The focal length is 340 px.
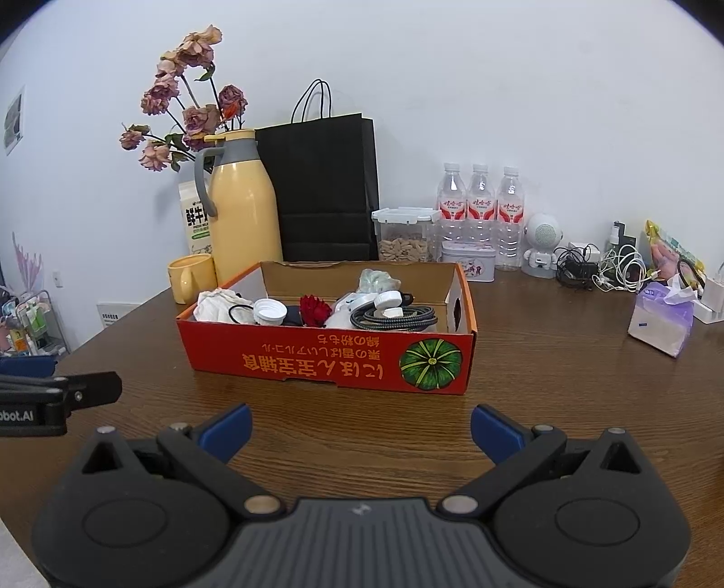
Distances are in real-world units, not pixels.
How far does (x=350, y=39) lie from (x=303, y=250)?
52.5 cm

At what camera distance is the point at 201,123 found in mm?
524

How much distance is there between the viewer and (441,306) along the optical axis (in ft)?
1.69

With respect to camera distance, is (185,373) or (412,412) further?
(185,373)

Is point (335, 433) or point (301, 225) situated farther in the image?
point (301, 225)

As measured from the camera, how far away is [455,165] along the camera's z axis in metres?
0.63

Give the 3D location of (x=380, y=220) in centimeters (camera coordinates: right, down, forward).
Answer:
(3.2, -20.0, 61.5)

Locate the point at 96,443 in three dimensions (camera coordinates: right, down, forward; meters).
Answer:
(-0.070, 0.031, 0.064)

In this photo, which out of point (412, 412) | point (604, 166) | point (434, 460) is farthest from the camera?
point (604, 166)

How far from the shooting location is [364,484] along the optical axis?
238mm

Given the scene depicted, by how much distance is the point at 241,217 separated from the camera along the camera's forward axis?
1.834 ft

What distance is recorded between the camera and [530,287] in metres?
0.59

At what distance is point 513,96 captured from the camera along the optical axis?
1.806 feet

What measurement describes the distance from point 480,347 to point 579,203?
1.669 ft

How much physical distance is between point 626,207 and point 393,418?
0.76 metres

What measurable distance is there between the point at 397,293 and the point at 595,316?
37.3 cm

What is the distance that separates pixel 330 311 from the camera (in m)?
0.43

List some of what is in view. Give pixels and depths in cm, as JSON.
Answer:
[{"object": "red cardboard box", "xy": [326, 362], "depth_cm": 33.5}]
